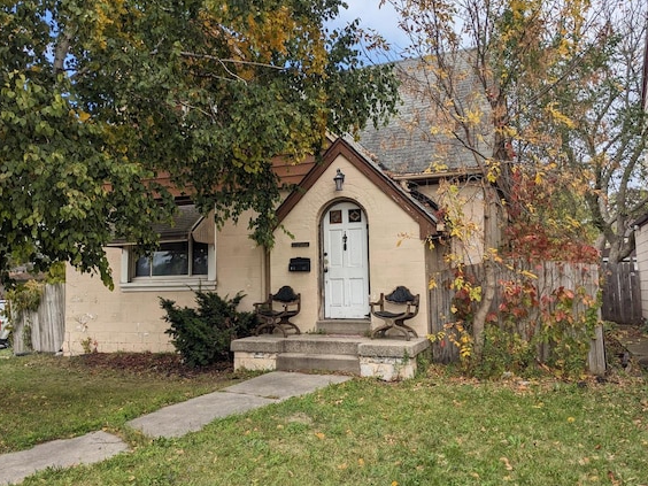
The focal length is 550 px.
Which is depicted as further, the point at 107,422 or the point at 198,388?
the point at 198,388

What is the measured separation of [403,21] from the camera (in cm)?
912

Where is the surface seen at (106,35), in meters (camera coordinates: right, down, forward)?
(-3.00, -2.86, 7.45)

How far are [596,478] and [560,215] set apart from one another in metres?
8.96

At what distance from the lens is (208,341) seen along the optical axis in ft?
31.5

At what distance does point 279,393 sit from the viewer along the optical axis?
23.8 feet

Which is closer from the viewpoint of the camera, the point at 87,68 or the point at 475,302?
the point at 87,68

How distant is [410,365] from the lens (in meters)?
8.19

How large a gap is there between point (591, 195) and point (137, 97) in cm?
1304

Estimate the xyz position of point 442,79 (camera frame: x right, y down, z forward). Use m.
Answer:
(1.96, -2.69, 8.99)

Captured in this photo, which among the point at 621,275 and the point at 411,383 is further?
the point at 621,275

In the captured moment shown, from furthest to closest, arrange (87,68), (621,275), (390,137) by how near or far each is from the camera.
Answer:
(621,275)
(390,137)
(87,68)

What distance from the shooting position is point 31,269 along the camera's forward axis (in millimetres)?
6628

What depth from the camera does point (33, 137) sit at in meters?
5.74

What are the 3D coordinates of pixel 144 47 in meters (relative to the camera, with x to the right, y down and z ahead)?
(-2.51, -2.72, 7.56)

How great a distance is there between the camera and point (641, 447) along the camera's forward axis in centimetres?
501

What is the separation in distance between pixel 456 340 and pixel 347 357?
5.81 feet

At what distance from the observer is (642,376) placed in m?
8.28

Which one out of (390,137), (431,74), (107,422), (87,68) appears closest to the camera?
(107,422)

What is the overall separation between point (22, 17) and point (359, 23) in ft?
16.4

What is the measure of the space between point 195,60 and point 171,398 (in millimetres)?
5042

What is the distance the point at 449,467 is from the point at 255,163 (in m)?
5.49

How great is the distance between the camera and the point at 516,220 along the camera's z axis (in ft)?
32.7
